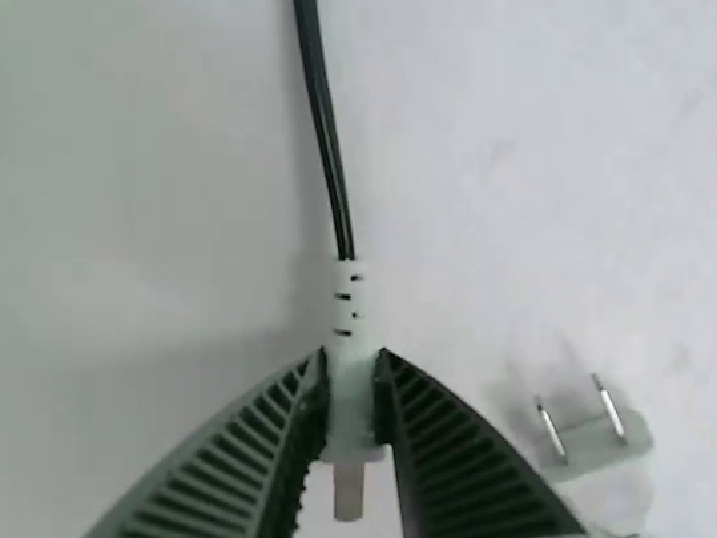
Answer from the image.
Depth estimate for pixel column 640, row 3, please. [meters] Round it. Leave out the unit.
0.11
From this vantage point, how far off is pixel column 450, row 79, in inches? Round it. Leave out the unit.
5
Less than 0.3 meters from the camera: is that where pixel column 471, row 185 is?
yes
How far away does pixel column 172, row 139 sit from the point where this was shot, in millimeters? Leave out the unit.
134
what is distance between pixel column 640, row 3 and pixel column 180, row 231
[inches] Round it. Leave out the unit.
4
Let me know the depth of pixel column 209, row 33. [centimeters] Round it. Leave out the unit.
12
